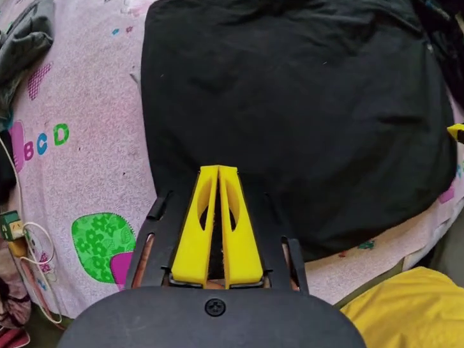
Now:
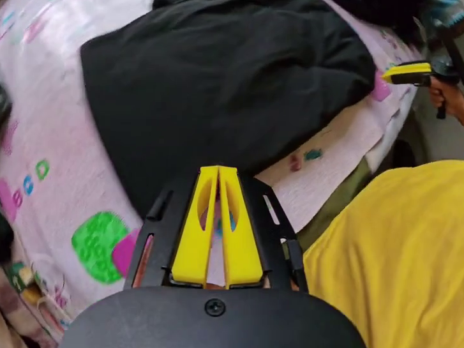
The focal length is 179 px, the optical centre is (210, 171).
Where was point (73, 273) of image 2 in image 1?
[65, 254]
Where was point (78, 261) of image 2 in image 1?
[74, 247]
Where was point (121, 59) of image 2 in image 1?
[197, 36]
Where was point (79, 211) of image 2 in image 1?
[89, 201]
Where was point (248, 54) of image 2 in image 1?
[360, 100]
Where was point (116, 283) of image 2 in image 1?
[108, 283]
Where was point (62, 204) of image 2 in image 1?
[72, 183]
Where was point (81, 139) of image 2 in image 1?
[114, 119]
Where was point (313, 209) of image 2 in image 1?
[335, 297]
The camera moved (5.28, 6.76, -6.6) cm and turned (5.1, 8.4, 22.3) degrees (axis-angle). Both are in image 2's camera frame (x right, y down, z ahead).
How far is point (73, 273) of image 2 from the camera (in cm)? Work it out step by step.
In image 1: (65, 254)
Lens distortion: too large to triangulate
Depth ≈ 25.5 cm
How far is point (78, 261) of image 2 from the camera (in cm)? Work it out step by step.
In image 1: (74, 247)
Lens distortion: too large to triangulate
Depth ≈ 25.9 cm
